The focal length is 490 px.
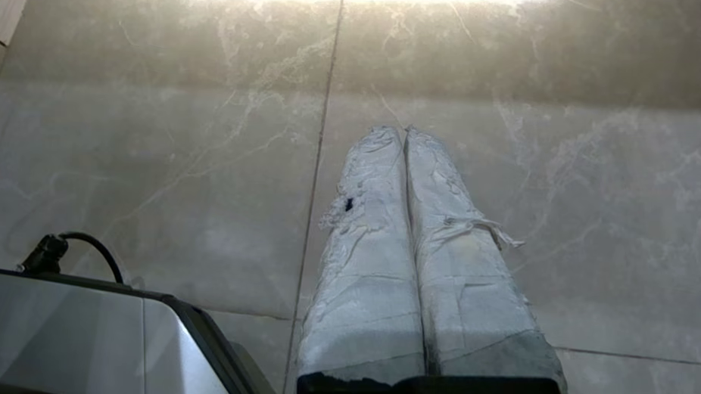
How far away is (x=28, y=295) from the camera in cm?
43.0

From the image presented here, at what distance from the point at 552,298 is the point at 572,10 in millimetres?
451

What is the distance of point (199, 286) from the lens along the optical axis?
0.672 meters

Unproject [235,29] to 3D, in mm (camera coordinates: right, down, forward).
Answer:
(-186, -270, 773)

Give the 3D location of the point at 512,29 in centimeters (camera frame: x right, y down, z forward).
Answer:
(25.3, -26.2, 74.0)

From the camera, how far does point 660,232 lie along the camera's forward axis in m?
0.633

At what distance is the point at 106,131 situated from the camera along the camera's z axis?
736 millimetres

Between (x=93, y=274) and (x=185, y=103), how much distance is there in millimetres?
276

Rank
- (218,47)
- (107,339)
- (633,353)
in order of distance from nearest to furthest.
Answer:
(107,339), (633,353), (218,47)

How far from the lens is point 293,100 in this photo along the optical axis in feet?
2.385

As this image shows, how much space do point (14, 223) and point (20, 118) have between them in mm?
169

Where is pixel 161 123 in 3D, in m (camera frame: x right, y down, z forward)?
(-0.285, -0.112, 0.732)

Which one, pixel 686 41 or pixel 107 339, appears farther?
pixel 686 41

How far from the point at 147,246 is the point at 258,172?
18.2 centimetres

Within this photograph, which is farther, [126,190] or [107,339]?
[126,190]

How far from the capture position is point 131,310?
0.433 m

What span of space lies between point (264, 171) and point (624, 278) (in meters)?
0.501

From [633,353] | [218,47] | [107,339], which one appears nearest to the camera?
[107,339]

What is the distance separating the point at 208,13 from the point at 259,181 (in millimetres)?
312

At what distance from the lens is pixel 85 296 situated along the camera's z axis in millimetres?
432

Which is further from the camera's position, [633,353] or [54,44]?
[54,44]

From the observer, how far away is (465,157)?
0.692 metres

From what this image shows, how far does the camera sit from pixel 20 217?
2.344ft
